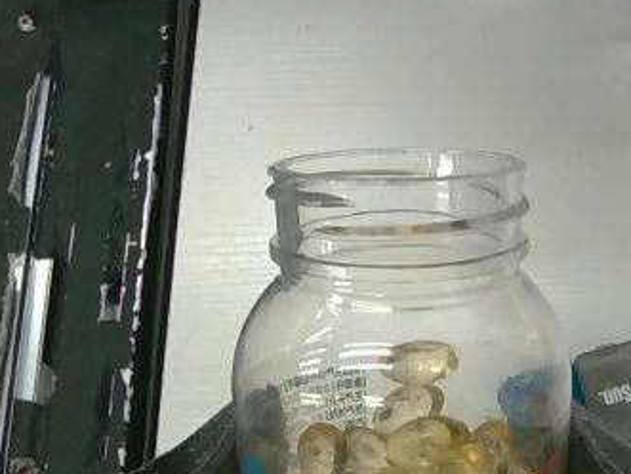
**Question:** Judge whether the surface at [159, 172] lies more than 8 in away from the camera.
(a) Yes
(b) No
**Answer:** a

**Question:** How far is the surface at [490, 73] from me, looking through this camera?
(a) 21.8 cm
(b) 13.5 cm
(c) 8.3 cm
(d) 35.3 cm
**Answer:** d

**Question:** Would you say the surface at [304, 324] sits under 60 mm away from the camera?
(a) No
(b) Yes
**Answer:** a

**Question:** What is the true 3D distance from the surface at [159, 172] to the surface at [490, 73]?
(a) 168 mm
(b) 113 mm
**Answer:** a

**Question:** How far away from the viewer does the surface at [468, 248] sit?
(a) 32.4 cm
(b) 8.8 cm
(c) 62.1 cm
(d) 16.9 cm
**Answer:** b

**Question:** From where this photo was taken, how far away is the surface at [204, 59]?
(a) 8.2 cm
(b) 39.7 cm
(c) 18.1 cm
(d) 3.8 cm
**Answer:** b

